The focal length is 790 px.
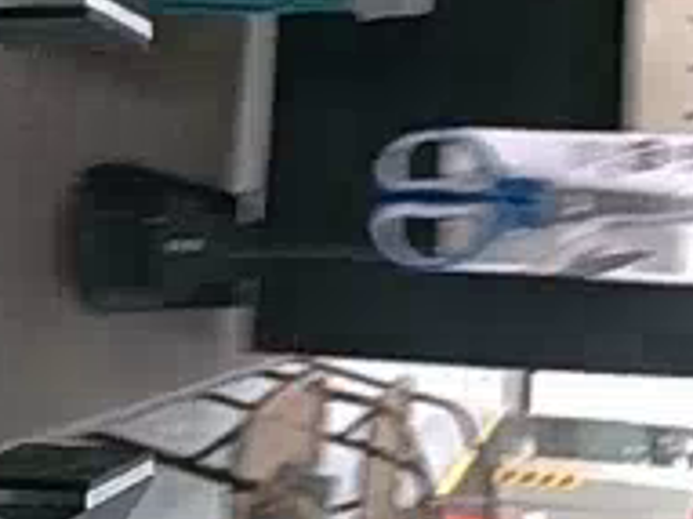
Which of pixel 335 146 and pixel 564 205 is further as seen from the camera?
pixel 335 146

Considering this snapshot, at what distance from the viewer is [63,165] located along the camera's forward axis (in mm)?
408

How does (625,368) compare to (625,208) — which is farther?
(625,368)

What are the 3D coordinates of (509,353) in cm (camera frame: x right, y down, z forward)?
(10.8, 6.3, 51.3)

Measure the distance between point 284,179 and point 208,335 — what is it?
0.120 meters

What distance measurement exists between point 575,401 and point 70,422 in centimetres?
422.9

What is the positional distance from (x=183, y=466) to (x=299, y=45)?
0.962m

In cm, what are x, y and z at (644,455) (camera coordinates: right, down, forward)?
(152.5, 101.6, 387.4)

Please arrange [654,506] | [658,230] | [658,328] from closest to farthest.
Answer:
[658,230] < [658,328] < [654,506]

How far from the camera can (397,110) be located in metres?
0.543

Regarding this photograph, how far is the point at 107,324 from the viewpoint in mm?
447

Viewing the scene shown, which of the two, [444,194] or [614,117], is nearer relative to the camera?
[444,194]

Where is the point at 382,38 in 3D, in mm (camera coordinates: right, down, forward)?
(26, -154, 550)

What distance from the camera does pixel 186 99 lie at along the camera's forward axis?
50.7 cm

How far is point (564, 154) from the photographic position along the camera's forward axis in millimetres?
387

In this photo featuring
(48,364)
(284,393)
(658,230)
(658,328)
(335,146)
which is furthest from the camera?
(284,393)

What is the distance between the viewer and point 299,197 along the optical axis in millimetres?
570

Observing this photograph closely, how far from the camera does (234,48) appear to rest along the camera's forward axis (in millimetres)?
560

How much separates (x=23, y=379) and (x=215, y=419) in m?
1.625

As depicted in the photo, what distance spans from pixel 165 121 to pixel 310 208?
12.2cm

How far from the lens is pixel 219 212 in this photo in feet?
1.745

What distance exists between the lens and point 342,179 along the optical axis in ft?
1.836

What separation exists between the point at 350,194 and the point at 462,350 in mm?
133
